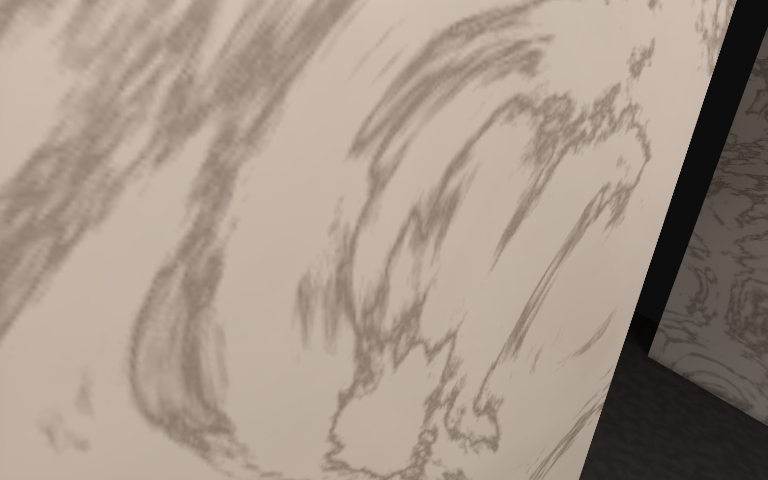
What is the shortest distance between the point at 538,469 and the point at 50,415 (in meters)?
0.55

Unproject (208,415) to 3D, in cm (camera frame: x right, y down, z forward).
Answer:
(-10.4, 10.4, 25.1)

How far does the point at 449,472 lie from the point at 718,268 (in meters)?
2.17

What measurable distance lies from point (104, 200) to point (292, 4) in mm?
119

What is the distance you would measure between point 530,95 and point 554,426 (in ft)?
1.39

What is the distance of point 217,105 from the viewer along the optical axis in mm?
191

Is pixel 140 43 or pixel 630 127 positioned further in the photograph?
pixel 630 127

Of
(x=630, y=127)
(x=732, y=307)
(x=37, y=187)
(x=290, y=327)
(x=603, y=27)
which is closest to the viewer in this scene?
(x=37, y=187)

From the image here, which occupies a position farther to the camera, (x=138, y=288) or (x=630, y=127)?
(x=630, y=127)

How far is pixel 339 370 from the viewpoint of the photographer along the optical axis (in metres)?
0.29

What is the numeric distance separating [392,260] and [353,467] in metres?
0.18

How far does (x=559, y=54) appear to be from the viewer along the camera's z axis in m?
0.29

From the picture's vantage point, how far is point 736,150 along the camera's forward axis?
6.055 feet

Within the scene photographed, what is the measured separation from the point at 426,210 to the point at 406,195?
0.02m

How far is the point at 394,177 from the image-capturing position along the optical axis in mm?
258

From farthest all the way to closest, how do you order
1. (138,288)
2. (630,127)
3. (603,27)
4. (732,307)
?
1. (732,307)
2. (630,127)
3. (603,27)
4. (138,288)

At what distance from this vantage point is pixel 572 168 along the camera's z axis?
349mm

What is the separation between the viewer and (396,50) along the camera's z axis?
0.745 feet

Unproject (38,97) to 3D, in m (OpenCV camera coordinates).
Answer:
(-0.129, -0.053, 0.158)

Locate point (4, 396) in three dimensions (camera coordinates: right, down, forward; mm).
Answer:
(-170, 70, 190)

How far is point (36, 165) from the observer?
165 mm

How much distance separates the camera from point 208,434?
0.26 meters

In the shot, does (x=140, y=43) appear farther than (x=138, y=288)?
No
